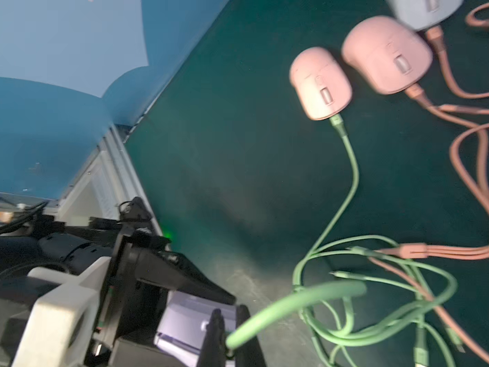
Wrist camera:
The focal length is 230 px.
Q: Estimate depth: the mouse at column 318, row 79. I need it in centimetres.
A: Around 30.7 centimetres.
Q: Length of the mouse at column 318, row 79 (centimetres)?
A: I'd say 9.4 centimetres.
